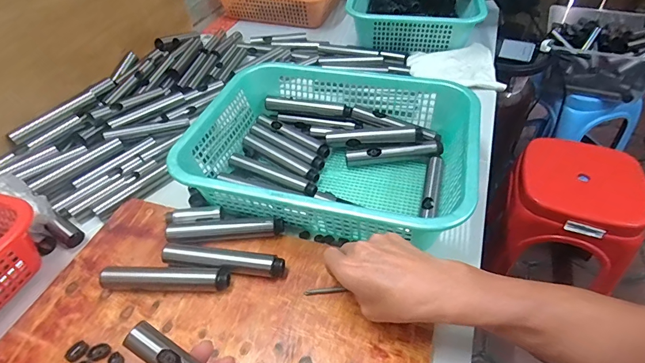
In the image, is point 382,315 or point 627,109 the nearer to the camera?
point 382,315

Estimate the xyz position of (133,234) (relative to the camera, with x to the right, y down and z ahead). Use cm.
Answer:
(-25.9, 7.2, 52.2)

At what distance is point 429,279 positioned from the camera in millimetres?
339

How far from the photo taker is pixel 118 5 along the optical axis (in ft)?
2.512

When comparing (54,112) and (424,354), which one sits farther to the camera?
(54,112)

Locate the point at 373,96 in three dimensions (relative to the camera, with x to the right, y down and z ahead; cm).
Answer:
(8.5, -14.2, 63.5)

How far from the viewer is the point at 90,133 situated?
64.1 centimetres

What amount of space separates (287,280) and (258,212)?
104 millimetres

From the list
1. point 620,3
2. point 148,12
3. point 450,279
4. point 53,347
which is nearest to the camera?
point 450,279

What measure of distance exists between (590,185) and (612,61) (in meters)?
0.374

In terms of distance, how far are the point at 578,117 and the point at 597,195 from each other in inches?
16.35

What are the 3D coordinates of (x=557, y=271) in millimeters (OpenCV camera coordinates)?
(744, 284, 1206)

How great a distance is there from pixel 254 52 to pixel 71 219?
54.7 centimetres

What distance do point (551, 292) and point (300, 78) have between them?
0.484 meters

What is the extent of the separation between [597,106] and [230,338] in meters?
1.182

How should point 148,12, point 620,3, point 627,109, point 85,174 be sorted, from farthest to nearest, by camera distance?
point 620,3, point 627,109, point 148,12, point 85,174

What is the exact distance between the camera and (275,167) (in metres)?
0.587

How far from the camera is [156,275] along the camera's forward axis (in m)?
0.449

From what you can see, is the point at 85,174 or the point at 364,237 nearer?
the point at 364,237

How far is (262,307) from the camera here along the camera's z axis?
43.6 centimetres

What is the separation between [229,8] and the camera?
1035mm

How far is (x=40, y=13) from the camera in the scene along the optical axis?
0.648 m

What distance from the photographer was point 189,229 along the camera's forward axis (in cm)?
49.4
